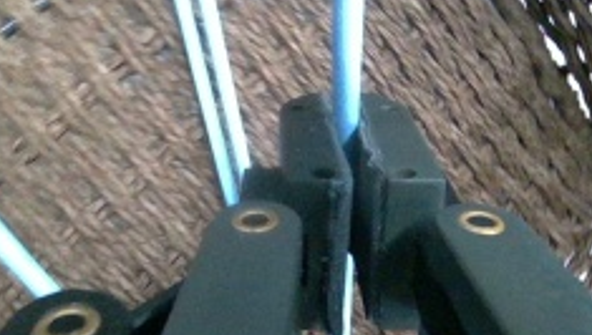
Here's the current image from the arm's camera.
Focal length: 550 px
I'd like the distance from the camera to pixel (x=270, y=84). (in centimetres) 17 cm from the camera.
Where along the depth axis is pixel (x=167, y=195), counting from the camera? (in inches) Somewhere near 6 in.
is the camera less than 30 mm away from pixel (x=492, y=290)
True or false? False
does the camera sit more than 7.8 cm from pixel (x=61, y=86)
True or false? True
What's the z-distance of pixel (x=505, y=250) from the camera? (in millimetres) Maybe 73 mm.
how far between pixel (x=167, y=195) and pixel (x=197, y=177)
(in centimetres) It's about 1 cm.
